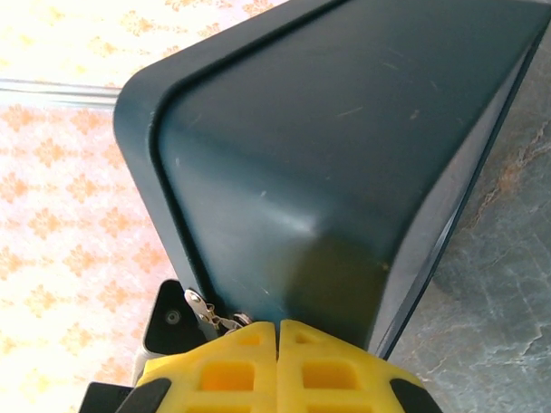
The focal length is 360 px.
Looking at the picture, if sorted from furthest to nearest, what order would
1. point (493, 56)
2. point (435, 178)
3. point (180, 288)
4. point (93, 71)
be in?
point (93, 71) → point (180, 288) → point (493, 56) → point (435, 178)

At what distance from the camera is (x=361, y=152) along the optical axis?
2.65 inches

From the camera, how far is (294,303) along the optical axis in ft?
0.284

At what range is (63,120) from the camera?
0.711 m

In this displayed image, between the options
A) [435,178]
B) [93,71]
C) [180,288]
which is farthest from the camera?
[93,71]

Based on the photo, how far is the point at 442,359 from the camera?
0.729ft

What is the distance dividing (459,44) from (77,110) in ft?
2.592

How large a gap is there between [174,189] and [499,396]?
0.200m

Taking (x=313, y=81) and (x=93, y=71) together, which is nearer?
(x=313, y=81)

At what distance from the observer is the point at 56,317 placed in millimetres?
641

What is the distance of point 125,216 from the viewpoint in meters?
0.708

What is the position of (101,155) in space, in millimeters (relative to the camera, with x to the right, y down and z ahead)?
(-354, -104, 718)

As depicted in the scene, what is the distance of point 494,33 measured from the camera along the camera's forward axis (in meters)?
0.095

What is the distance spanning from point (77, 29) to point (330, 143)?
64.3cm

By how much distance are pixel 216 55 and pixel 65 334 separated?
0.715 m

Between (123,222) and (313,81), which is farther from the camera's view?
(123,222)

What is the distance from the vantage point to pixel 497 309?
183mm

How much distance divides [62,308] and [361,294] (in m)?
0.728

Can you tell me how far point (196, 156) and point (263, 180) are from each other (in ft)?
0.056

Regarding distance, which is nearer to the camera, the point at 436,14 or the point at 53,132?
the point at 436,14

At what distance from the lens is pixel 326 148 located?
6.8 cm

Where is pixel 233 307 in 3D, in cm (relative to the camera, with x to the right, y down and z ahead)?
(-1.4, 3.3, 11.7)

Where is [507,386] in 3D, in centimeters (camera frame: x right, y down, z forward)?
(11.8, 9.2, 17.8)
